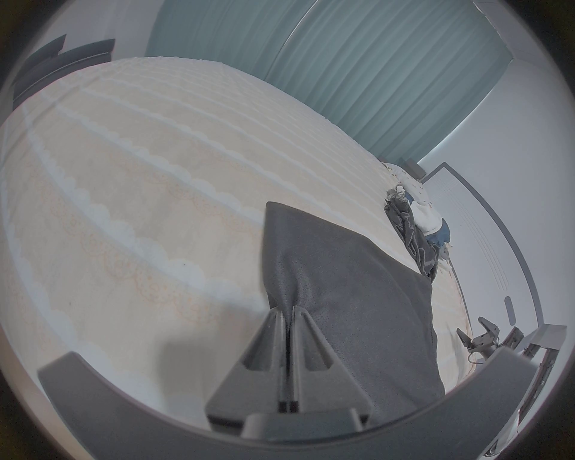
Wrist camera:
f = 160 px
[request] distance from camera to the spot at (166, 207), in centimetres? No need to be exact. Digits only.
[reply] 10
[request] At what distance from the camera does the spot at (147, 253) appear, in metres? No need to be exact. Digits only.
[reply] 0.08
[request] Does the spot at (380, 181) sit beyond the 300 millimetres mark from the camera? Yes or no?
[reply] yes
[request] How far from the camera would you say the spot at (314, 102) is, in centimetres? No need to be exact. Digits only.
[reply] 114
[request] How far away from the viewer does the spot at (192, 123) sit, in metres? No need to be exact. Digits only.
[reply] 0.17
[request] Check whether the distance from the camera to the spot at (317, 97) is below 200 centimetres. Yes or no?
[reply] yes
